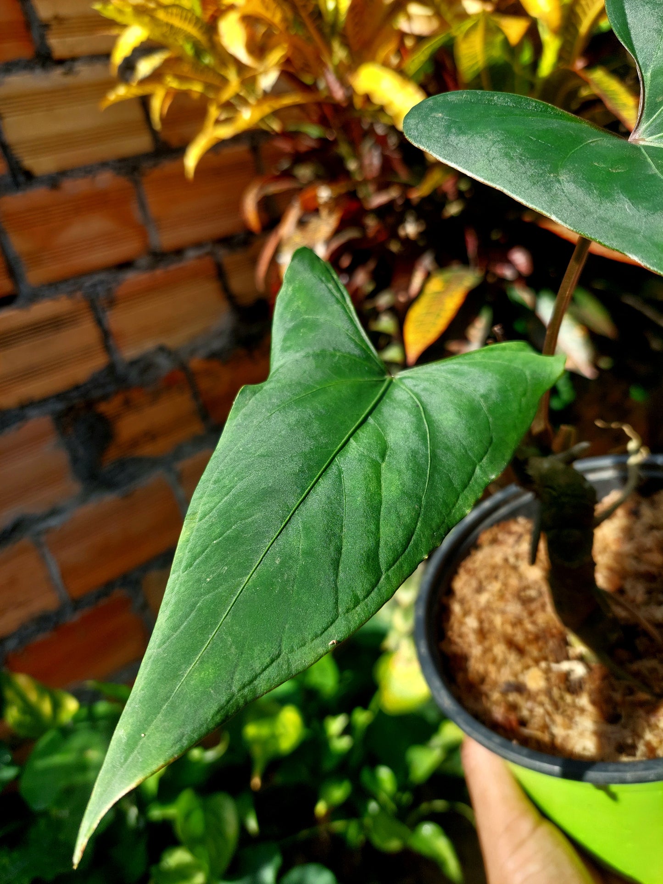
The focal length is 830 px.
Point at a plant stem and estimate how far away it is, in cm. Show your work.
Pixel: (555, 326)
Edges: (536, 436), (580, 236)
Apparent span = √((580 - 536)² + (436 - 236)²) = 205 px
Actual span ≈ 9.9 cm
Distance from the camera = focal length · actual span / apparent span = 830 · 9.9 / 205 = 40.1 cm
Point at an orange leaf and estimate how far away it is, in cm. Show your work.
Pixel: (437, 308)
Edges: (405, 352), (466, 267)
Apparent span = √((466 - 405)² + (352 - 267)²) = 105 px
Actual span ≈ 7.7 cm
Distance from the camera = focal length · actual span / apparent span = 830 · 7.7 / 105 = 60.9 cm
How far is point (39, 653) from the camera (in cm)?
75.0
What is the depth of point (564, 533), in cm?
45.0
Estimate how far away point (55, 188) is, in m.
0.68
